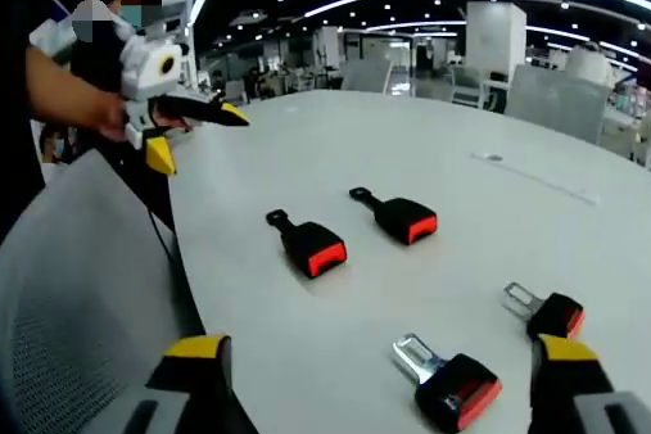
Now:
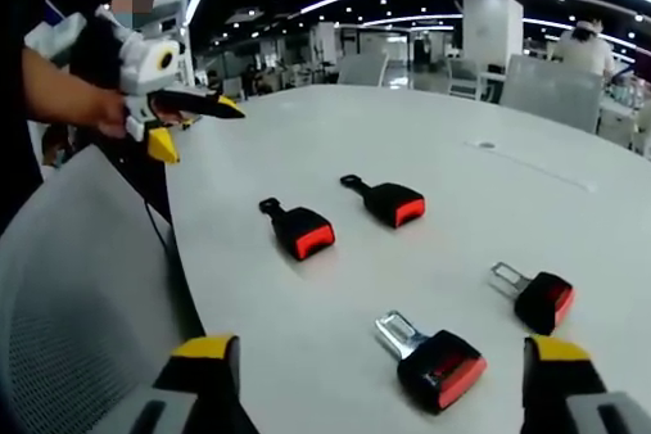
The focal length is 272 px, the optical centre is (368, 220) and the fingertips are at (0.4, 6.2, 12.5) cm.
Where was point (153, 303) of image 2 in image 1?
[157, 314]
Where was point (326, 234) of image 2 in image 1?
[339, 251]
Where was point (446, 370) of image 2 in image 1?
[465, 394]
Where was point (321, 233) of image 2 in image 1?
[334, 250]
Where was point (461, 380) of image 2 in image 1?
[479, 403]
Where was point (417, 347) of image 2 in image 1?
[436, 371]
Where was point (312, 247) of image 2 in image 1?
[324, 264]
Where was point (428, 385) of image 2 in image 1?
[448, 409]
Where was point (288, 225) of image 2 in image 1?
[298, 241]
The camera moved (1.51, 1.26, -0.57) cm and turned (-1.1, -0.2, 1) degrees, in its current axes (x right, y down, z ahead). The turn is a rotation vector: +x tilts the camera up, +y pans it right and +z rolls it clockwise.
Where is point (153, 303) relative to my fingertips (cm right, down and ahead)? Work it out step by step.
Same point in image 1: (157, 314)
Lens distortion: too large to triangulate
Estimated depth ≈ 19.7 cm
Right of the camera ≈ -21.3 cm
Down from the camera ≈ 8.2 cm
Offset = (right, down, depth) - fingertips = (-21.3, 8.2, 19.7) - (0.4, 6.2, 12.5) = (-21.7, 2.0, 7.2) cm
Between the fingers? no
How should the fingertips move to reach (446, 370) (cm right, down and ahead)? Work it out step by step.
Same point in image 1: (465, 394)
Lens distortion: too large to triangulate
Estimated depth ≈ 15.0 cm
Right of the camera ≈ 5.0 cm
Down from the camera ≈ 9.6 cm
Offset = (right, down, depth) - fingertips = (5.0, 9.6, 15.0) - (0.4, 6.2, 12.5) = (4.6, 3.4, 2.5) cm
Between the fingers? no
